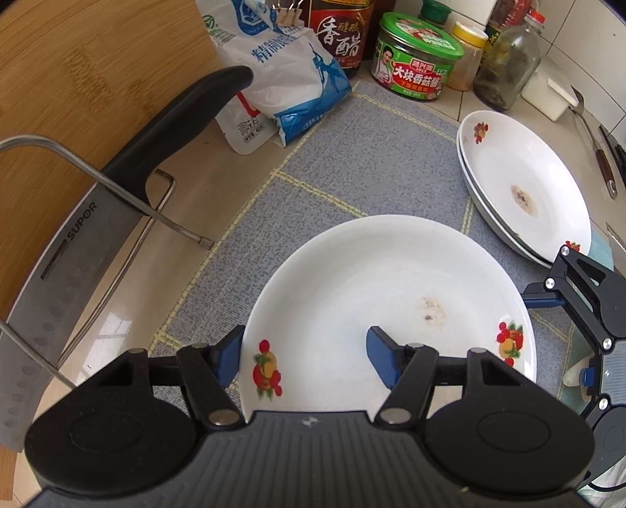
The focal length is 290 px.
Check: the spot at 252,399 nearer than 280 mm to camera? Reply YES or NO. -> YES
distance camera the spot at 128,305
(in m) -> ~0.174 m
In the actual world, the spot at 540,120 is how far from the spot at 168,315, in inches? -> ~23.1 in
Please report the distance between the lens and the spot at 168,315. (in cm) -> ~17.5 cm
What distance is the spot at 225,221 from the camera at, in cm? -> ~20.6 cm
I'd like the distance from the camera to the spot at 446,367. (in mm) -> ~86 mm
